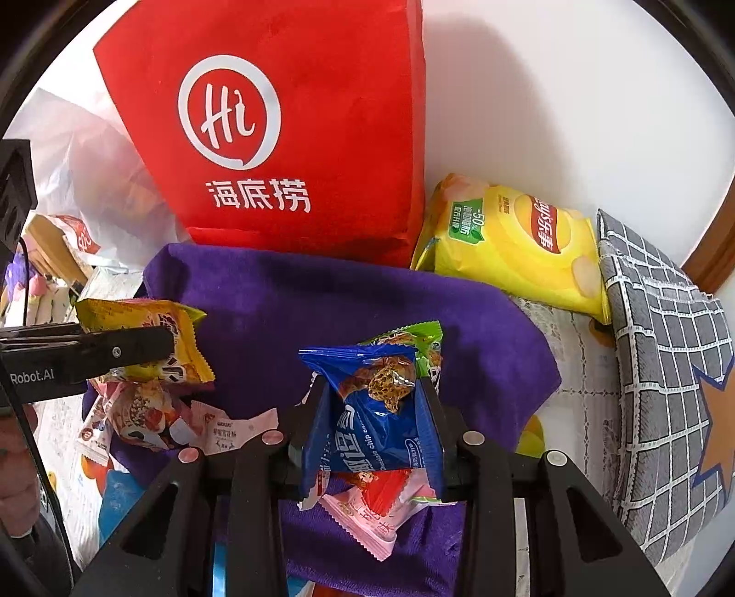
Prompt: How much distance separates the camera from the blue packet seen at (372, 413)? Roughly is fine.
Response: 4 in.

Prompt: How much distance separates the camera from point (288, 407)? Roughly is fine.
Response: 7 in.

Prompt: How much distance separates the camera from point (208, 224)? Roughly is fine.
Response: 9 in.

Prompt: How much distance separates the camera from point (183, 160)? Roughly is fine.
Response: 6 in.

